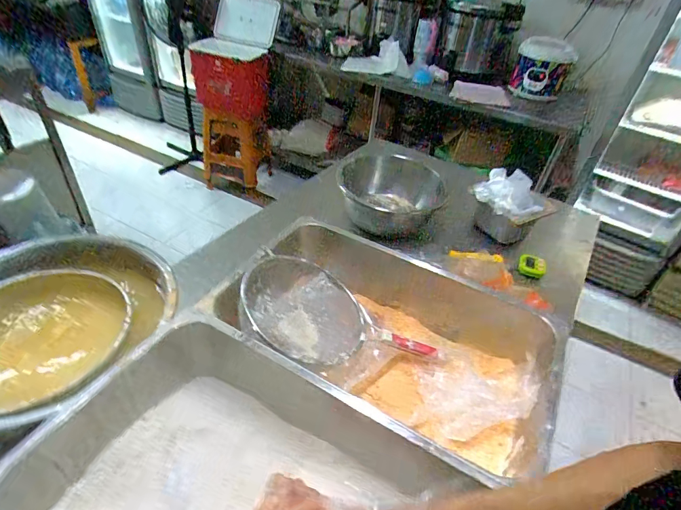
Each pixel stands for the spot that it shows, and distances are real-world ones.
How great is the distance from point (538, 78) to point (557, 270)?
3.555 ft

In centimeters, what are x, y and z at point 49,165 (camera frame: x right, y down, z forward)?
(-132.6, -40.6, 182.1)

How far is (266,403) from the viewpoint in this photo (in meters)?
0.65

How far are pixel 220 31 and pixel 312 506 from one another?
259.3cm

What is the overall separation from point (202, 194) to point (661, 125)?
2.51m

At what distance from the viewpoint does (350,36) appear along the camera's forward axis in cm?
228.1

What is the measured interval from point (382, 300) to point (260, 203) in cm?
188.4

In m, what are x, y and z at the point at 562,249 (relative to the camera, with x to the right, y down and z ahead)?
(0.599, -0.016, 1.078)

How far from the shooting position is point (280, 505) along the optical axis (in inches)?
20.02

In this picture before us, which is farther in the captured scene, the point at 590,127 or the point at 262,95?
the point at 262,95

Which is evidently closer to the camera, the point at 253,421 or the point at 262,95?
the point at 253,421

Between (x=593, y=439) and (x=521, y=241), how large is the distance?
1.10m

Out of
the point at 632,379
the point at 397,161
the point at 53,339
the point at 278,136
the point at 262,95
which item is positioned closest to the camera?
the point at 53,339

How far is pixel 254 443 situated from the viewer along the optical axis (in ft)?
1.98

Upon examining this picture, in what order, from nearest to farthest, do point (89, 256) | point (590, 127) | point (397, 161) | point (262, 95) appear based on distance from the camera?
point (89, 256), point (397, 161), point (590, 127), point (262, 95)

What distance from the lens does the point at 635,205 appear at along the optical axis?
1.93 m

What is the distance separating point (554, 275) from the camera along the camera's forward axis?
1105 mm

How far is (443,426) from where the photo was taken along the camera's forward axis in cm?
63.5

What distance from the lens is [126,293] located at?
70.9 cm

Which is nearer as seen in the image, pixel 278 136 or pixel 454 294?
pixel 454 294

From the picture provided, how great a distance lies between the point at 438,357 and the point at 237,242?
641mm

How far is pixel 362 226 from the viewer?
1.07 m

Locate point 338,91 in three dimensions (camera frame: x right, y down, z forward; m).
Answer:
(-0.010, -0.978, 2.398)
